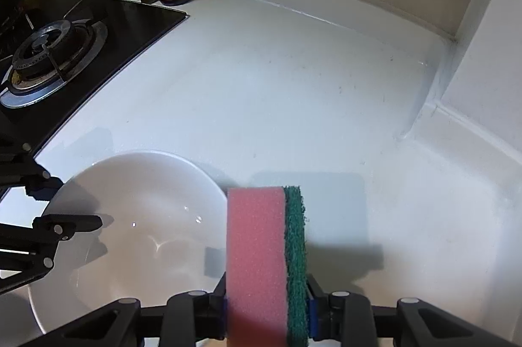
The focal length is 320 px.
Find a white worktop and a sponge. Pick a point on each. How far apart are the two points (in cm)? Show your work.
White worktop: at (278, 99), depth ~ 32.5 cm
Sponge: at (265, 269), depth ~ 10.4 cm
Difference across the image ~ 13.0 cm
Depth difference = 32.5 - 10.4 = 22.1 cm
Total distance = sqrt(difference across the image**2 + depth difference**2) = sqrt(13.0**2 + 22.1**2) = 25.6 cm
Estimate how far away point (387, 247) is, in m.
0.248
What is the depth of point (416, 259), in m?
0.242
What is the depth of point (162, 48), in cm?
37.8
